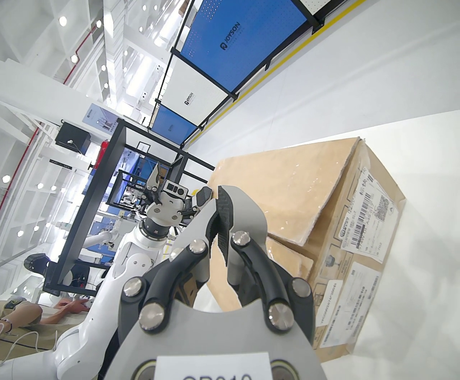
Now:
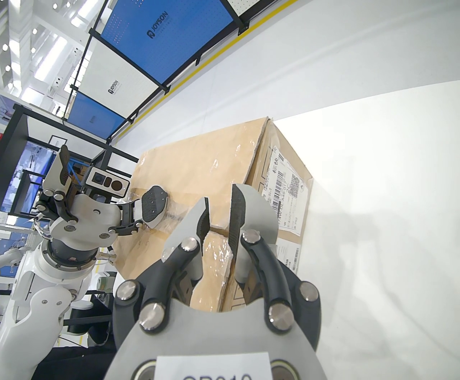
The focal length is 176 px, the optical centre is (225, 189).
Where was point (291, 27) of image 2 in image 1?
[371, 20]
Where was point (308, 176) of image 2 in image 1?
[400, 197]
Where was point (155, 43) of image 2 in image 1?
[227, 53]
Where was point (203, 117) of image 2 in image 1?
[268, 122]
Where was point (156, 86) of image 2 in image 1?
[226, 94]
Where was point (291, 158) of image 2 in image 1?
[382, 178]
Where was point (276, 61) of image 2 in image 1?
[352, 58]
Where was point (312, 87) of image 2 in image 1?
[399, 85]
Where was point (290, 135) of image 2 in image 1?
[375, 147]
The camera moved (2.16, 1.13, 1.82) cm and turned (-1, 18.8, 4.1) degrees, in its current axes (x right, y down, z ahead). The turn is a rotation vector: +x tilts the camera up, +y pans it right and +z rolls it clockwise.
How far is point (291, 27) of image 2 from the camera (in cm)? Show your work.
In image 1: (371, 20)
Lens distortion: too large to triangulate
Depth ≈ 135.5 cm
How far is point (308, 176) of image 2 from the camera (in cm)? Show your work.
In image 1: (400, 197)
Lens distortion: too large to triangulate
Depth ≈ 26.3 cm
